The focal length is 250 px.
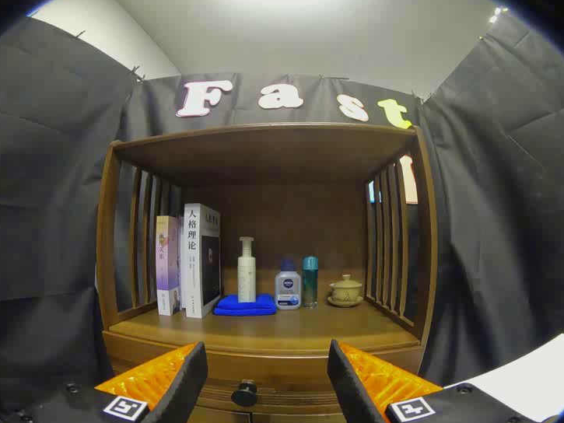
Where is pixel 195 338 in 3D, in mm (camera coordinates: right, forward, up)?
(-142, 351, -235)

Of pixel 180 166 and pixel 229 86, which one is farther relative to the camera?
pixel 229 86

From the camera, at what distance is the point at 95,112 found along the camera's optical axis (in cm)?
90.7

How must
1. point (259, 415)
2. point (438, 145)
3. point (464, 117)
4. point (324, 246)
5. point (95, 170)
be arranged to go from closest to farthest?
point (259, 415), point (324, 246), point (95, 170), point (464, 117), point (438, 145)

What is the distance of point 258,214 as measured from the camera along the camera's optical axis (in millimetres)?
716

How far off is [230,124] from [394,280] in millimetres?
1116

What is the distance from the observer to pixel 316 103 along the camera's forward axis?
4.339 ft

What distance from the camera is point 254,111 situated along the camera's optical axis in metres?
1.25

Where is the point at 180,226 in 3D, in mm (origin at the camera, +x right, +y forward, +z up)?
(-230, 550, -35)

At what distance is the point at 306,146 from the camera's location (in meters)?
0.47

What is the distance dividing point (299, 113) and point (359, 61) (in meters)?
0.96

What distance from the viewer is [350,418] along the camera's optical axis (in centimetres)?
7.2

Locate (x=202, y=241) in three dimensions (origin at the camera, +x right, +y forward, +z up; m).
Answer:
(-0.167, 0.515, -0.069)

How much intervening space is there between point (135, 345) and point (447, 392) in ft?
1.43

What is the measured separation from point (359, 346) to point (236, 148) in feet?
1.48

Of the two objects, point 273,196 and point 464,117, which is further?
point 464,117

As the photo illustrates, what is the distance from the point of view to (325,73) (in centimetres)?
158.2

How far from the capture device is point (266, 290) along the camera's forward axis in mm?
666

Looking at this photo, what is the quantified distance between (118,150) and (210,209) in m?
0.26

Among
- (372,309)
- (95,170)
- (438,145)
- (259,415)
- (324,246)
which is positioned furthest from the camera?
(438,145)

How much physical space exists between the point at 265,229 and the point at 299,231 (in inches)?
3.74

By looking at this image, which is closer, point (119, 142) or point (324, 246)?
point (119, 142)

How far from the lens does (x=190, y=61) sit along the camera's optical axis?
1.63 m
